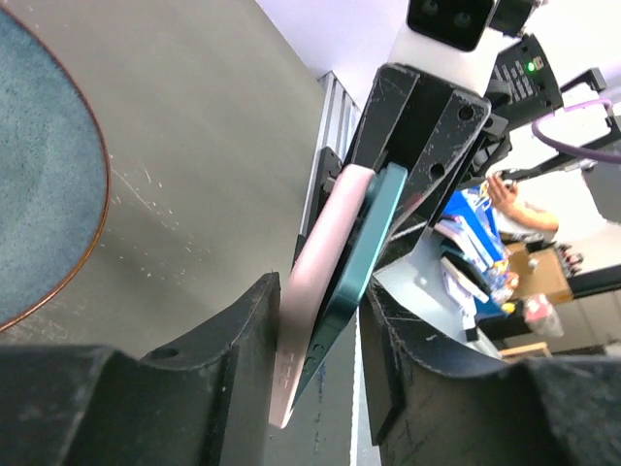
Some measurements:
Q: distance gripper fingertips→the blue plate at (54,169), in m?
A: Close to 0.176 metres.
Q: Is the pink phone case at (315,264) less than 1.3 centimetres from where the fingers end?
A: No.
